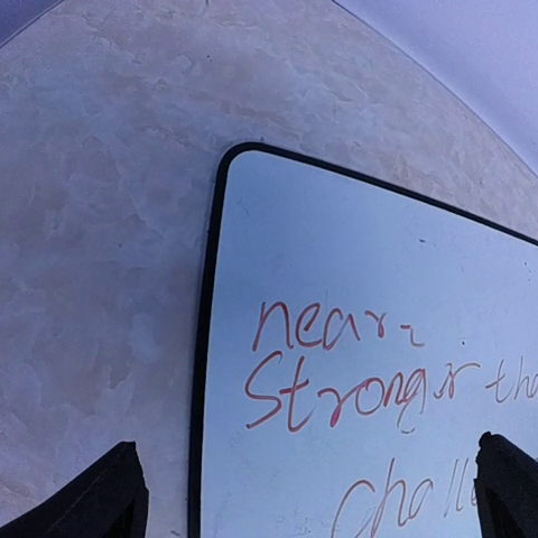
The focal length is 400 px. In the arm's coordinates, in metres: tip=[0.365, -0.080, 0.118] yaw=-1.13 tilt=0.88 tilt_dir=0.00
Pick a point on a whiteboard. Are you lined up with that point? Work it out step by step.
Whiteboard: at (382, 327)
Going straight down, the gripper lands at: (209, 431)
Offset right in the picture ≈ 0.112 m
Offset up in the picture ≈ 0.061 m
Picture right, in the arm's axes = (cos(yaw), sin(yaw)) = (cos(-1.13), sin(-1.13)) = (0.427, -0.904)
Picture up, in the arm's axes = (-sin(yaw), cos(yaw)) = (0.904, 0.427)
Move = offset right · picture right + offset up · picture up = 0.112 · (0.427, -0.904) + 0.061 · (0.904, 0.427) = (0.103, -0.075) m
New position = tip + move = (0.365, -0.080) + (0.103, -0.075) = (0.468, -0.155) m
Distance to move = √(0.103² + (-0.075)²) = 0.127 m
Lined up (within 0.02 m)? 0.127 ≥ 0.02, so no
